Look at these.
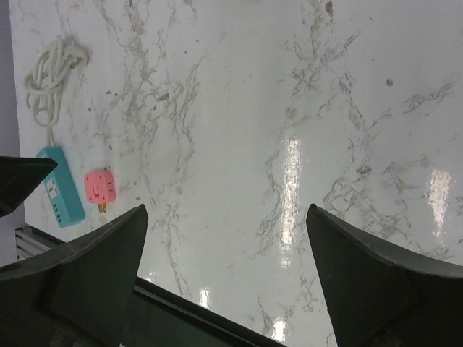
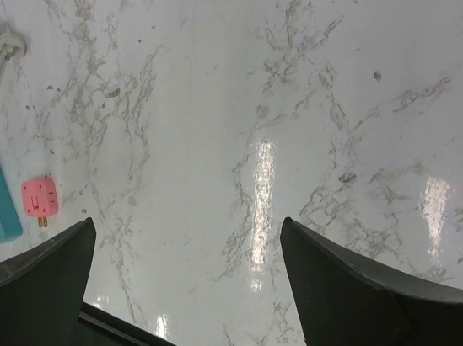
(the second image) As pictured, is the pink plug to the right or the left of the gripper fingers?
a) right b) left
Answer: b
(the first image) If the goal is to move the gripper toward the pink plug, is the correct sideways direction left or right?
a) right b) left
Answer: b
